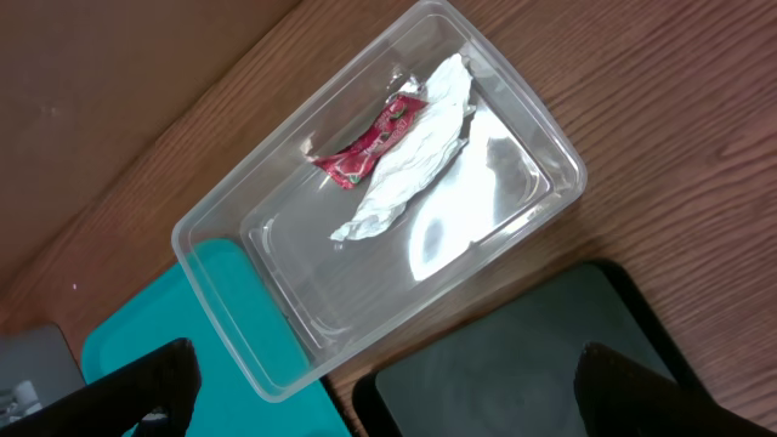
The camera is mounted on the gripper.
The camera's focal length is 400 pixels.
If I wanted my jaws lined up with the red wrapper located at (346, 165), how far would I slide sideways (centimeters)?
Left: 3.9 centimetres
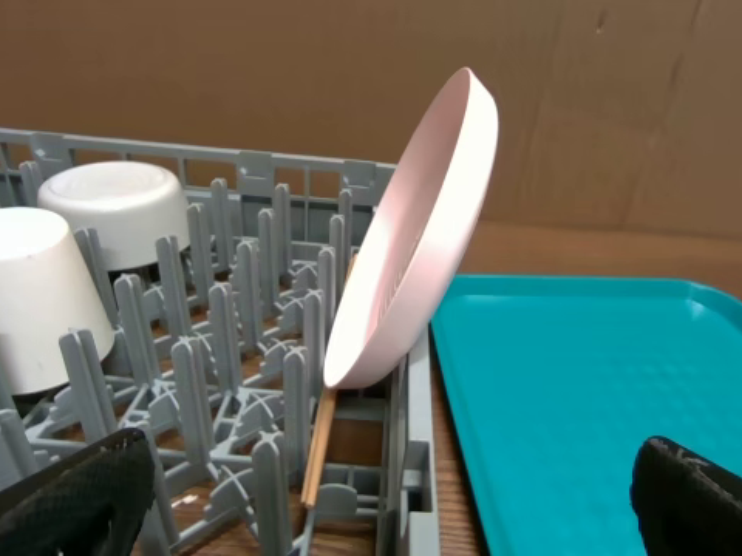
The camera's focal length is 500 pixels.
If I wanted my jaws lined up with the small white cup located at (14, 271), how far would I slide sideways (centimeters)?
Left: 18.5 centimetres
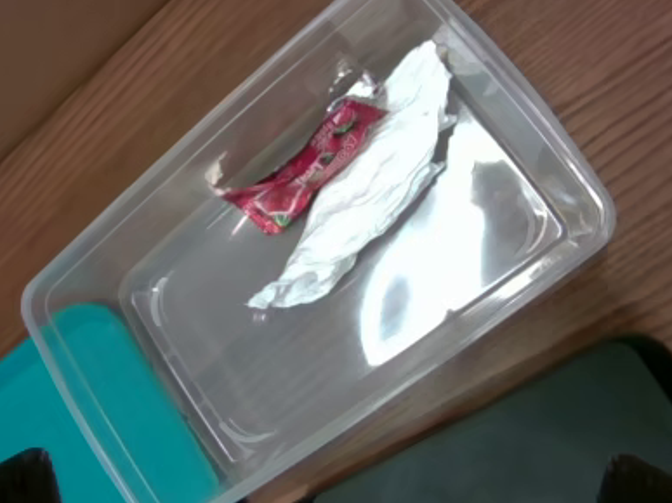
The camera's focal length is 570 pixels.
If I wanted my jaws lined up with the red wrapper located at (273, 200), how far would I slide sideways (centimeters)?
Left: 3.8 centimetres
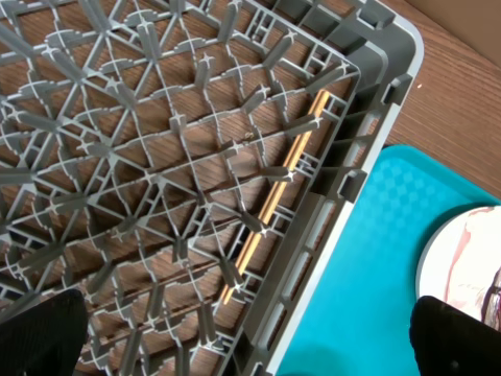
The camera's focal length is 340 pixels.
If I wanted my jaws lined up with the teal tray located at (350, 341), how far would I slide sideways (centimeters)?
Right: 12.2 centimetres
